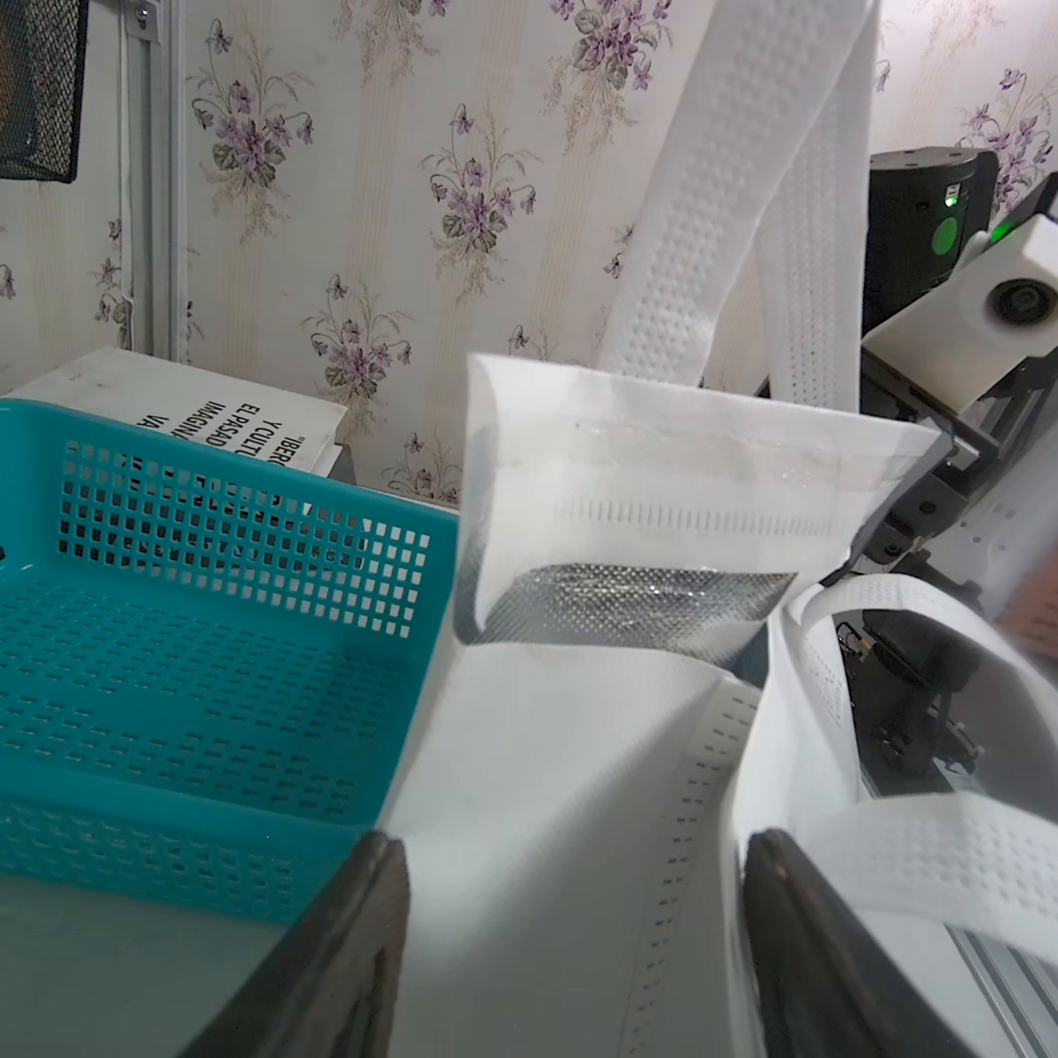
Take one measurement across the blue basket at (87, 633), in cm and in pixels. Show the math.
Physical span ≈ 26.8 cm
Opposite edges: (30, 875), (117, 423)
Span in the image = √((117 - 30)² + (875 - 423)²) = 460 px
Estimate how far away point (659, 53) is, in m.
0.61
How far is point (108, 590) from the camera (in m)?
0.42
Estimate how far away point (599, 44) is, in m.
0.61
